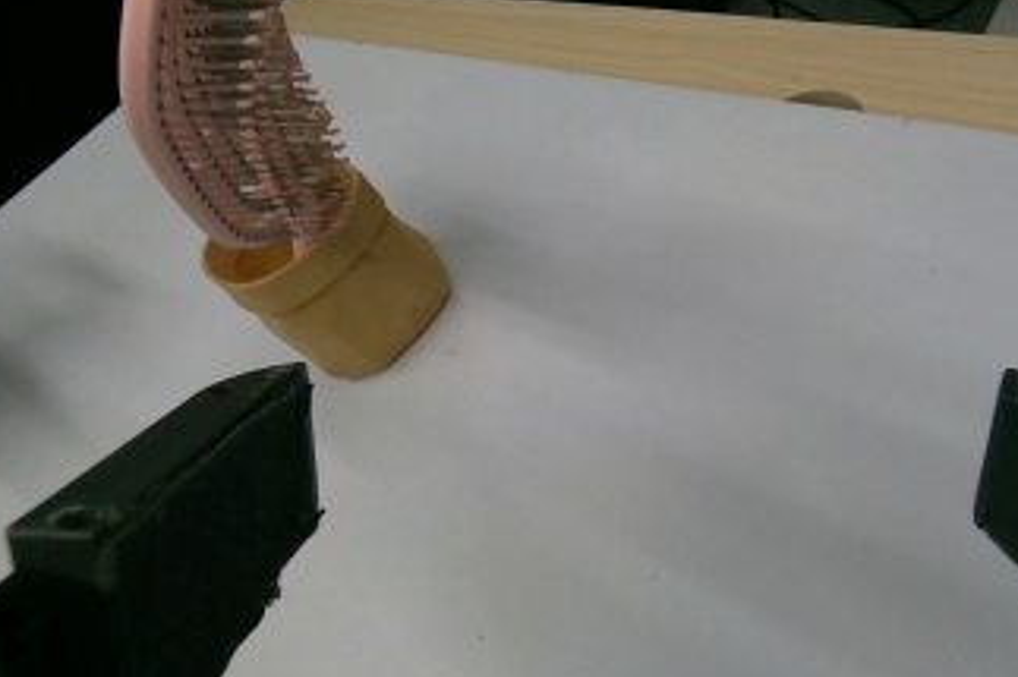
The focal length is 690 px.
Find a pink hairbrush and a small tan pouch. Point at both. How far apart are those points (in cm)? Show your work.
Pink hairbrush: at (225, 99), depth ≈ 17.9 cm
Small tan pouch: at (335, 288), depth ≈ 28.4 cm
Difference across the image ≈ 4.4 cm
Depth difference = 28.4 − 17.9 = 10.5 cm
Straight-line distance = √(difference across the image² + depth difference²) = √(4.4² + 10.5²) = 11.4 cm
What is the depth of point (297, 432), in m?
0.083
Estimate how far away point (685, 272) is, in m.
0.307
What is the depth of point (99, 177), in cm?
52.8
